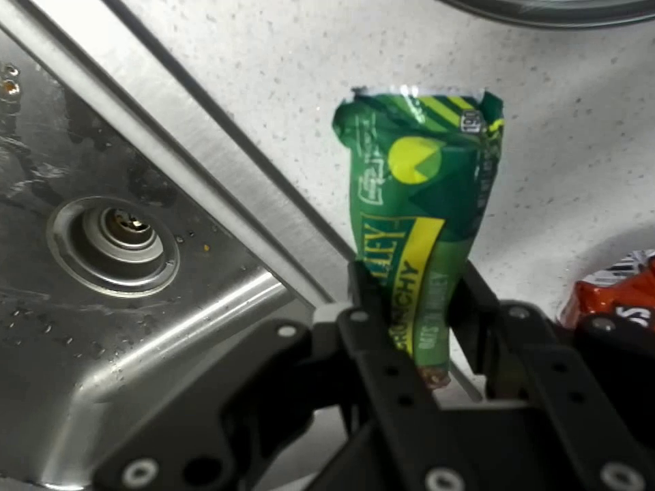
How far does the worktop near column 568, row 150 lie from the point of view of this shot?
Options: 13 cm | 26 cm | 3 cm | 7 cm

26 cm

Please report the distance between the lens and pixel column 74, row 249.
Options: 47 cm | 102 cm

47 cm

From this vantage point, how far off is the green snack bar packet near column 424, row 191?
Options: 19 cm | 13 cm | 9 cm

13 cm

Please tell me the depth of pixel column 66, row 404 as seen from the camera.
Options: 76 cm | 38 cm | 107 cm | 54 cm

54 cm

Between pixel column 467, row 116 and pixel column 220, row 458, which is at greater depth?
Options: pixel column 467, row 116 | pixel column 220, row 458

pixel column 467, row 116

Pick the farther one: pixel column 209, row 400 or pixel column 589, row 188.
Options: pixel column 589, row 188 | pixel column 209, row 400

pixel column 589, row 188

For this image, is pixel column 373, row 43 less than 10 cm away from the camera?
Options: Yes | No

No

